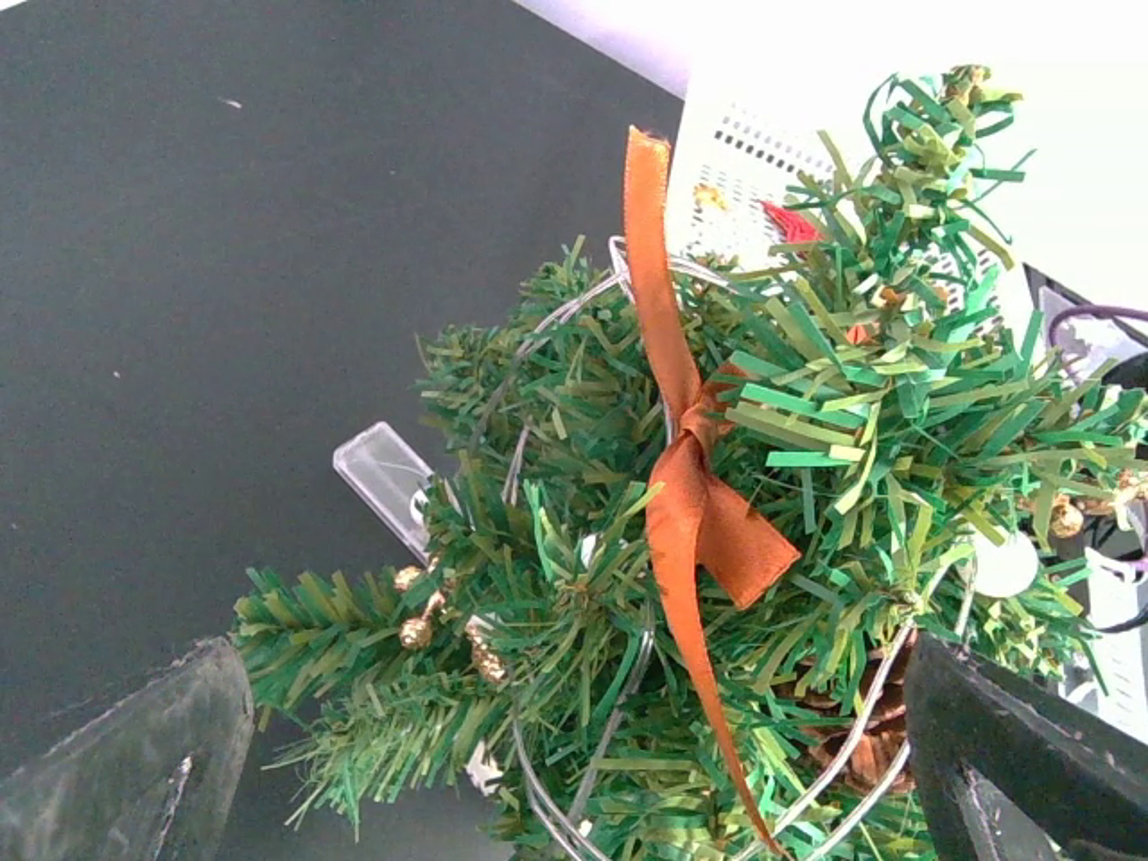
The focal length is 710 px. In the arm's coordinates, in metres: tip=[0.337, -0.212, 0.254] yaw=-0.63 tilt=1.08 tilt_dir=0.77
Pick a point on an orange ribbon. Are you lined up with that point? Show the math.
Orange ribbon: pixel (743, 555)
Spot straight below the gripper: (398, 837)
Gap right in the picture ≈ 0.030 m
Gap up in the picture ≈ 0.024 m
Picture right, in the arm's axes = (cos(yaw), sin(yaw)) = (cos(-0.63), sin(-0.63)) = (0.808, -0.589)
Picture up, in the arm's axes = (-sin(yaw), cos(yaw)) = (0.589, 0.808)
Move = gap right · picture right + gap up · picture up = 0.030 · (0.808, -0.589) + 0.024 · (0.589, 0.808) = (0.038, 0.002) m
Target = tip + move = (0.337, -0.212) + (0.038, 0.002) = (0.375, -0.210) m
Distance to move = √(0.038² + 0.002²) = 0.038 m
Lined up (within 0.02 m)? 0.038 ≥ 0.02, so no
